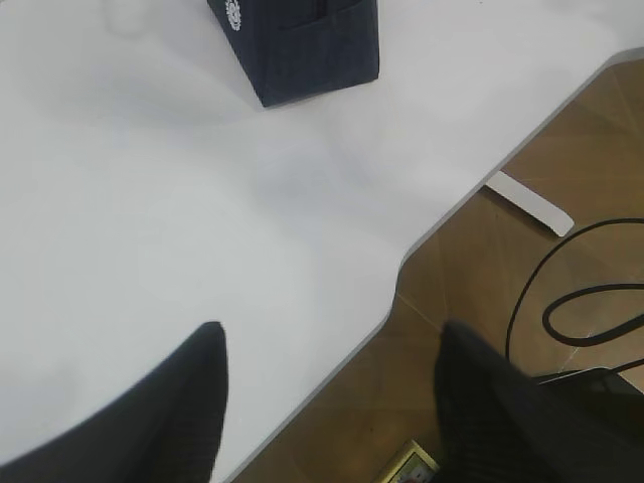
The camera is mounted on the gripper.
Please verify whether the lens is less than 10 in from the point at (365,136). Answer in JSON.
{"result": false}
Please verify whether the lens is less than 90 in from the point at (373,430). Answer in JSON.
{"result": true}
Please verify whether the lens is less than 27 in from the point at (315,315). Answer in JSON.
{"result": true}
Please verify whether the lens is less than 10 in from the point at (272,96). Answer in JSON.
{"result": false}
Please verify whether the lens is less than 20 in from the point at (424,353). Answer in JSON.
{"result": false}
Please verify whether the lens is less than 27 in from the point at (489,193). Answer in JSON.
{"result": false}
